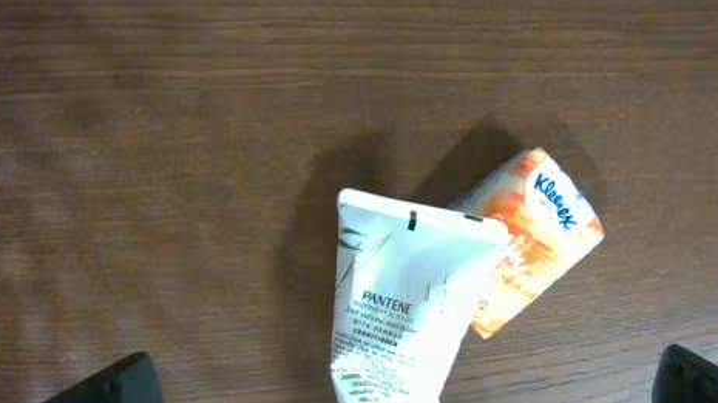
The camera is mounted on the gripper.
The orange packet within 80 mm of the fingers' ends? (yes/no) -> no
